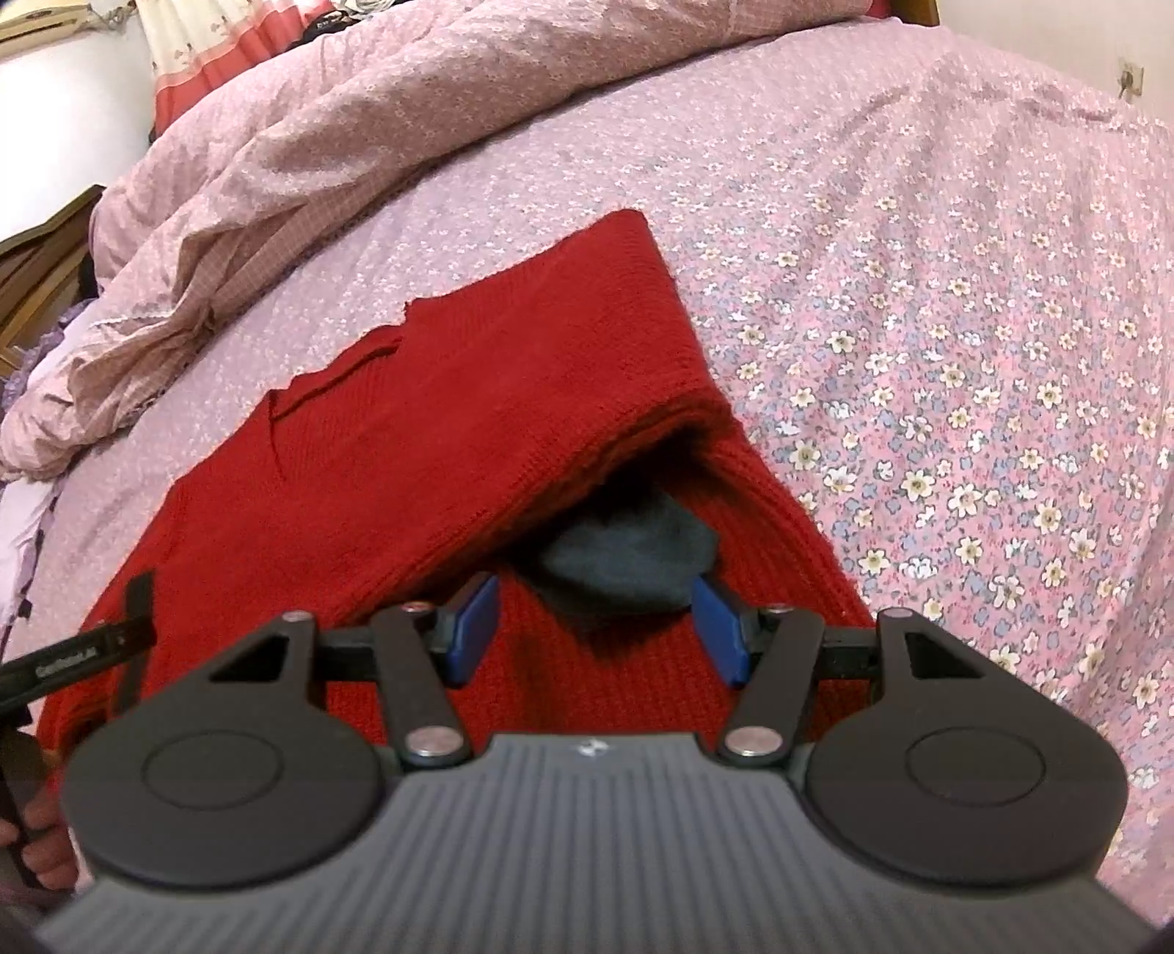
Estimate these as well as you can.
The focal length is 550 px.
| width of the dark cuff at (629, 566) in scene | 5cm. |
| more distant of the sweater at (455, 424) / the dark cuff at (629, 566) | The sweater. |
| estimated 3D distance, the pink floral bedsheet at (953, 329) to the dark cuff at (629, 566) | 16cm. |
